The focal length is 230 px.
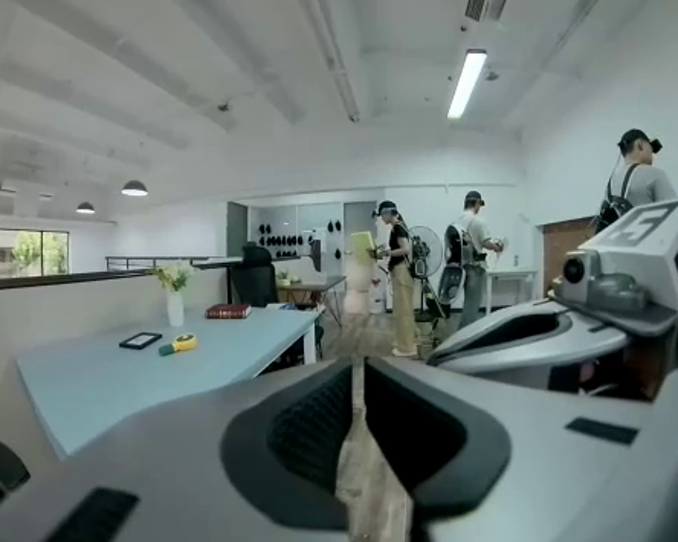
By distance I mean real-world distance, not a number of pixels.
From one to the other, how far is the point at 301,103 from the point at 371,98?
46.29 inches

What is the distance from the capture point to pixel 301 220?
18.459ft

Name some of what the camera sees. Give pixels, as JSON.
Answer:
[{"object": "white ceiling", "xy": [170, 37]}]

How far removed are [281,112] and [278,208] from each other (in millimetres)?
2669

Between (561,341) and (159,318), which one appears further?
(159,318)

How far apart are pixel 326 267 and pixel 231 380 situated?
5053mm

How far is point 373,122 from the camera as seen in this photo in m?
3.45

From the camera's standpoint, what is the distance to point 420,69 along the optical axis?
219.9cm

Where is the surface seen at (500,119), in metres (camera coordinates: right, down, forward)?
(2.665, -2.463, 2.811)

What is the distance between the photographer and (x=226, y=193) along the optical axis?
13.792 feet

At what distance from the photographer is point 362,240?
2.35m

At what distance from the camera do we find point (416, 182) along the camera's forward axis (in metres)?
3.44

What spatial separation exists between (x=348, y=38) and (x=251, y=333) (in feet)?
9.67

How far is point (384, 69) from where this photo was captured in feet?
7.57

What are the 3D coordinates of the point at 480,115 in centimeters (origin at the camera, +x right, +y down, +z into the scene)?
(228.1, -249.2, 283.3)

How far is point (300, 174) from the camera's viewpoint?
3.85 m

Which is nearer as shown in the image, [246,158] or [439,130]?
[439,130]

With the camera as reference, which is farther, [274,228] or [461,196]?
[274,228]
